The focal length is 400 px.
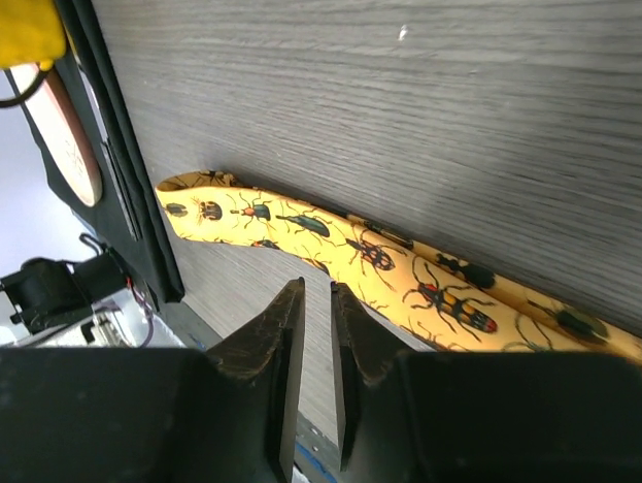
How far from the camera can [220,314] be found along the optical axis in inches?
15.12

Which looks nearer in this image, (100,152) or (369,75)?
(369,75)

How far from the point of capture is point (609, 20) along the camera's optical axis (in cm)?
8.7

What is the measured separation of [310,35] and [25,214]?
32.17 inches

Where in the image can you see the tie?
(332, 235)

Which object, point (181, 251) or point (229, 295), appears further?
point (181, 251)

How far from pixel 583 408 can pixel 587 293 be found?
0.336 ft

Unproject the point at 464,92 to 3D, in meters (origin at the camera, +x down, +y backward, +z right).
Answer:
(-0.044, -0.118, 0.042)

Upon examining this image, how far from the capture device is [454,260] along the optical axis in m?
0.142

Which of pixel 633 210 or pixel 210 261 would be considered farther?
pixel 210 261

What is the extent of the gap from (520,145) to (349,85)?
6.5 cm

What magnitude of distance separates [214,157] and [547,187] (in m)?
0.194

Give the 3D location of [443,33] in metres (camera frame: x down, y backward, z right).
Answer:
(-0.059, -0.114, 0.035)

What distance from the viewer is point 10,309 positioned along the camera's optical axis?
0.493 metres

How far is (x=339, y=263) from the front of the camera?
18.4 centimetres

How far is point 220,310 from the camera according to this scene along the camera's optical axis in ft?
1.239

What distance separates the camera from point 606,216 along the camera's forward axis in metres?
0.104

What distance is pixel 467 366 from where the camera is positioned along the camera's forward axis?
0.110 ft
